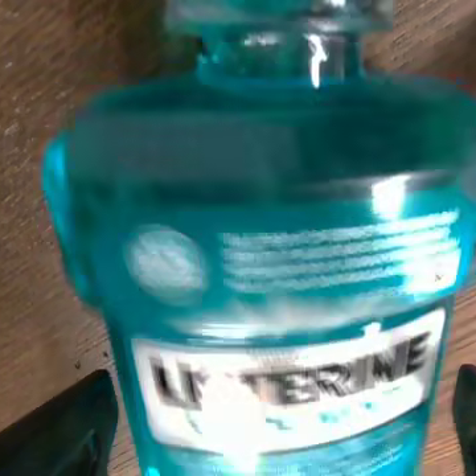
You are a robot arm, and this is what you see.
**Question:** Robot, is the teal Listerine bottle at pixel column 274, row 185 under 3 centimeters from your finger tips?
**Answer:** No.

